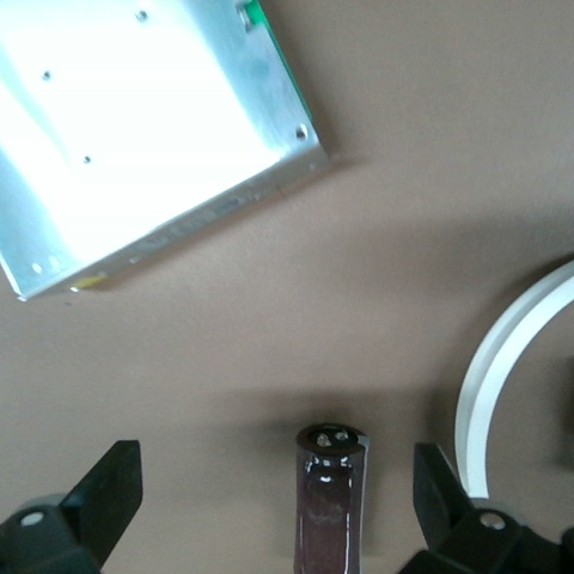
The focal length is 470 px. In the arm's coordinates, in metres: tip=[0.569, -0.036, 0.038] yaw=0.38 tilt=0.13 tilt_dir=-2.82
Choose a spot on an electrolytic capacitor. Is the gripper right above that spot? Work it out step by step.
Electrolytic capacitor: pixel (330, 449)
Spot straight below the gripper: (296, 422)
Gap right in the picture: about 0.017 m
Gap up in the picture: about -0.001 m
Picture right, in the arm's axes = (cos(yaw), sin(yaw)) = (cos(0.38), sin(0.38)) = (0.929, 0.371)
Picture up, in the arm's axes = (-sin(yaw), cos(yaw)) = (-0.371, 0.929)
Move = gap right * picture right + gap up * picture up = 0.017 * (0.929, 0.371) + (-0.001) * (-0.371, 0.929) = (0.016, 0.005) m
Target = tip + move = (0.569, -0.036) + (0.016, 0.005) = (0.585, -0.031) m
Length of the move = sqrt(0.016^2 + 0.005^2) = 0.017 m
Lined up (within 0.02 m)? 0.017 < 0.02, so yes
